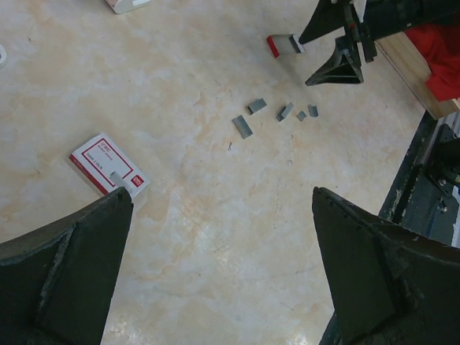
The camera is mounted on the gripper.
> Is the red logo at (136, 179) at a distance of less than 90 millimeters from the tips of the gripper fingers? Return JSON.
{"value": false}
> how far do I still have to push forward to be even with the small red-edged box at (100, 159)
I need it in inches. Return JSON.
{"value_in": 4}
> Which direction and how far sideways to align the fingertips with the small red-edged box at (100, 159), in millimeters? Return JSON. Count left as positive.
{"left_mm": 114}
